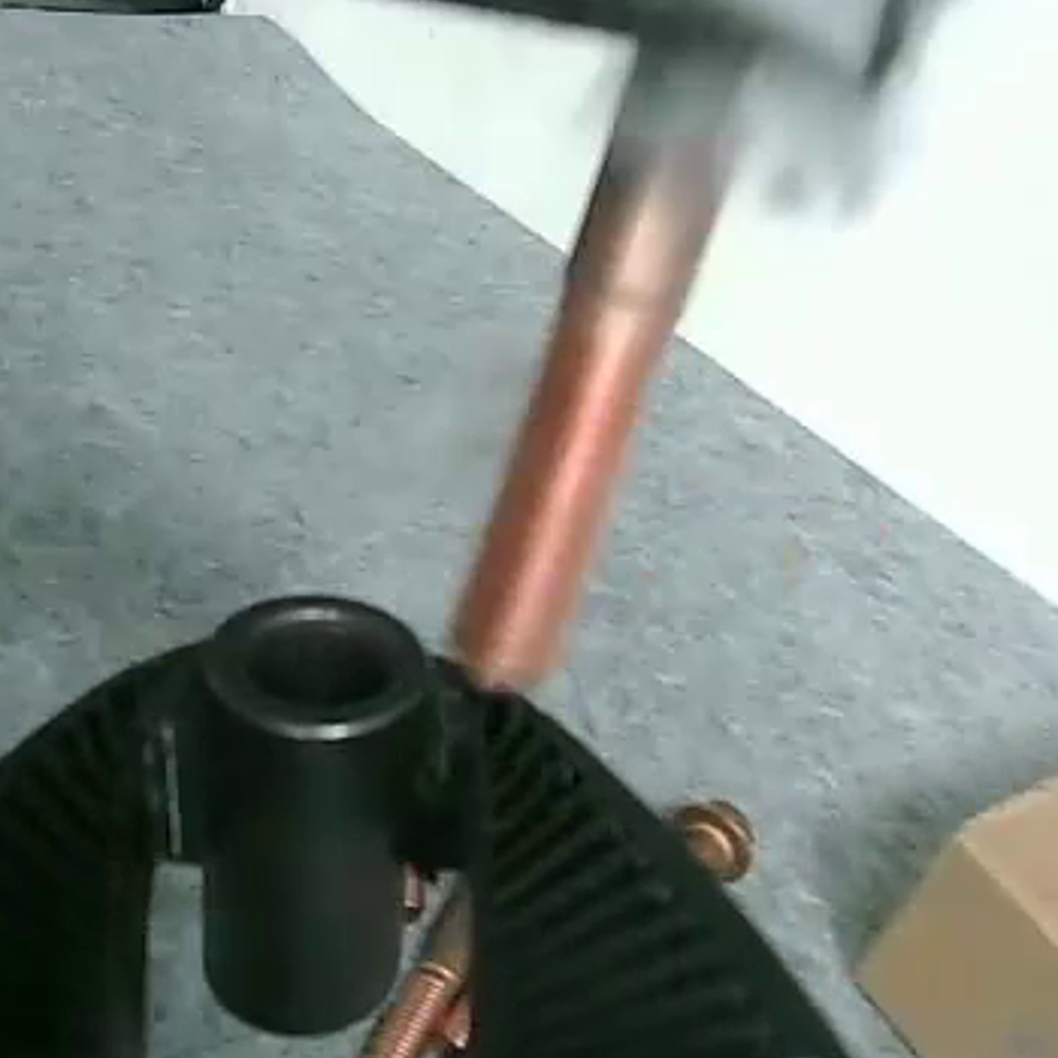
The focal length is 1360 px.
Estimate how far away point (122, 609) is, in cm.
34.0
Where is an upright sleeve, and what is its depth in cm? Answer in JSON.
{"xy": [303, 823], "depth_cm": 11.2}
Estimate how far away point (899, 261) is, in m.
0.507
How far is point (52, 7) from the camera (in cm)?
69.9
